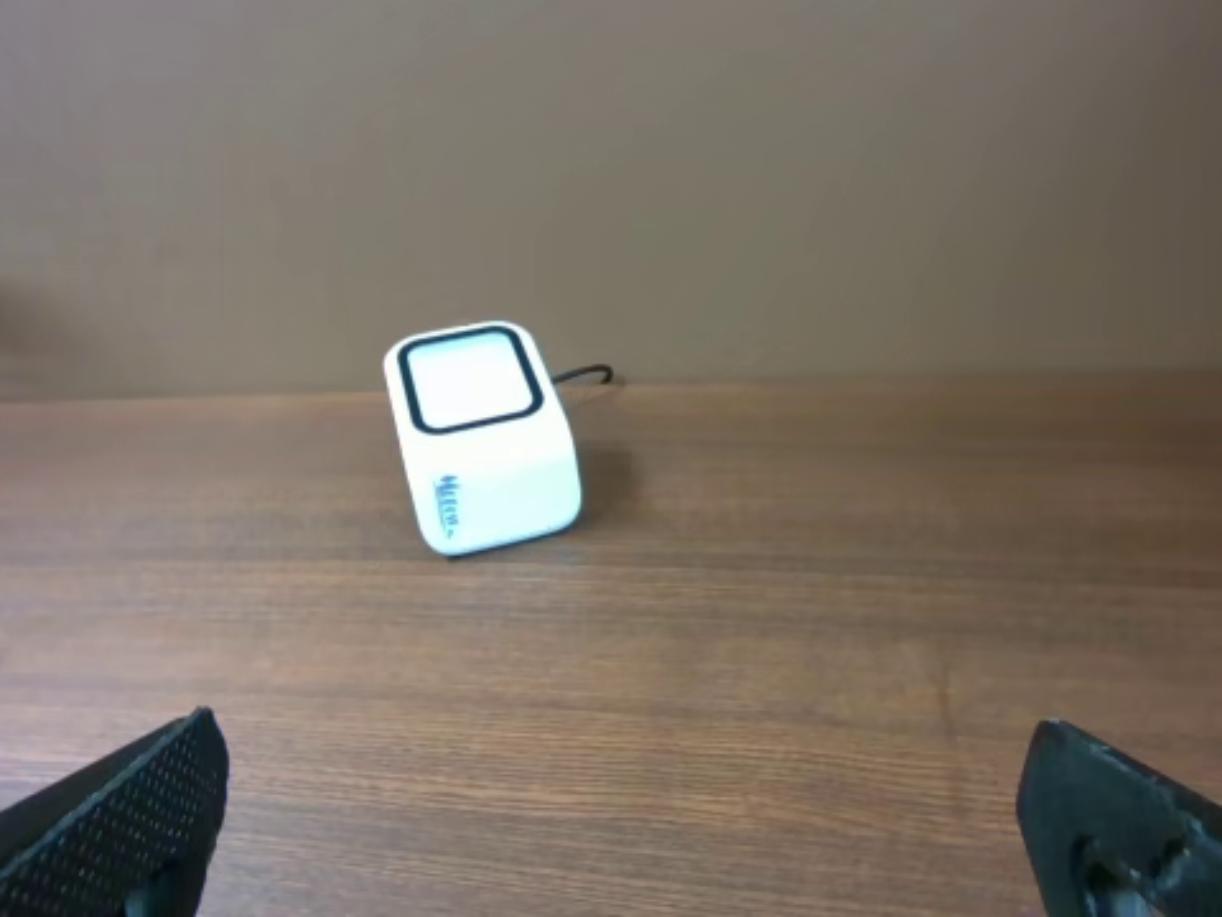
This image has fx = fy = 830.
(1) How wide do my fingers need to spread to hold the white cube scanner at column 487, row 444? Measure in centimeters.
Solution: 8.5
